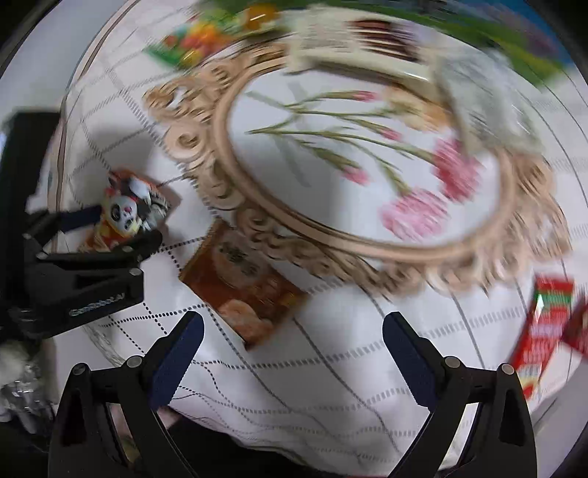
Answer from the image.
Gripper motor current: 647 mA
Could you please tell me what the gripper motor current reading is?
It is 647 mA.

what is distance of the point at (312, 115) to the camera
Give it in centimetres. Digits only.
12.2

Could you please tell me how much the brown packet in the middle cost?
I'm sorry, but its price can't be told from the photo.

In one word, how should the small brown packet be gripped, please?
Gently

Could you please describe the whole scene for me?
Several small, shiny packets in different colours are scattered over a pale surface with a flower design and an ornate tan border. Two black gripper fingers reach in from the bottom, and another black mechanical device is visible on the left.

The point at (312, 115) and the point at (387, 312): distance (centimetres)? Digits only.
13.0

Tell me the distance between the camera and the brown packet seen at (246, 287). Give it in centimetres. Digits only.
14.2

dist the point seen at (124, 213) to the brown packet seen at (246, 287) (centimetres)? Digits only.
10.8

